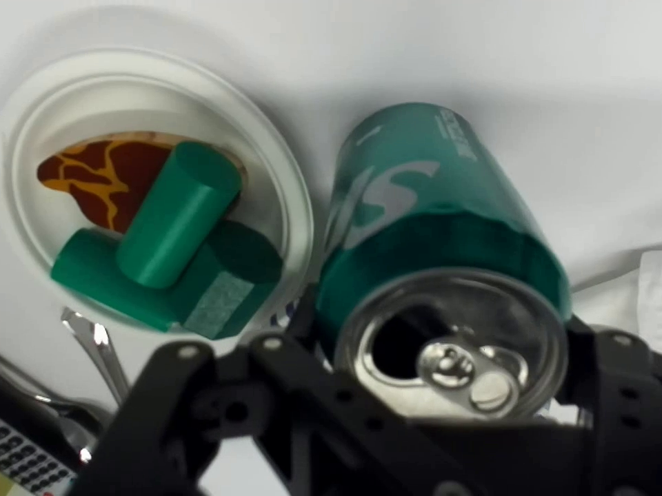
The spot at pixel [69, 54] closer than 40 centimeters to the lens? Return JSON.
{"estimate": true}
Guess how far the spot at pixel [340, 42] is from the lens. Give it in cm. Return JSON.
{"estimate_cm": 20.2}
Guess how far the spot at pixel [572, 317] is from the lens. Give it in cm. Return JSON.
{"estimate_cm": 13.5}
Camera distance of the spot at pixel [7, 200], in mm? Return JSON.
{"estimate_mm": 233}
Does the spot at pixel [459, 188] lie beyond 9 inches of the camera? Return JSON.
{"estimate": false}
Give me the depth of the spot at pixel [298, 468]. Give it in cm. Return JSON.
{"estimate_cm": 11.0}
